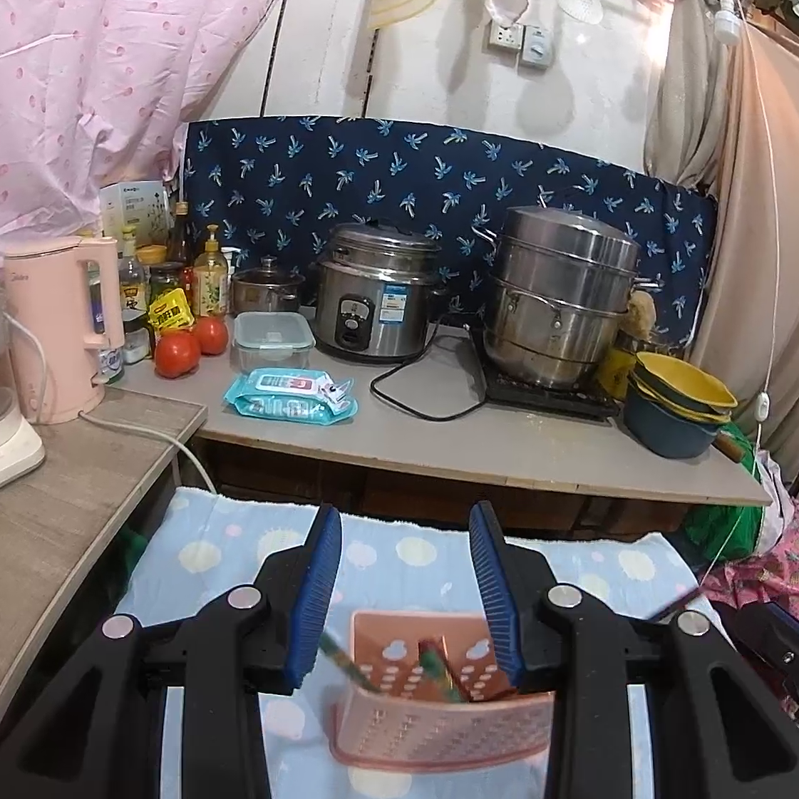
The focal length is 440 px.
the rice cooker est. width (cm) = 24
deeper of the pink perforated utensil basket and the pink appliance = pink appliance
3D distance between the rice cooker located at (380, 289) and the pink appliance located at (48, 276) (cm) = 57
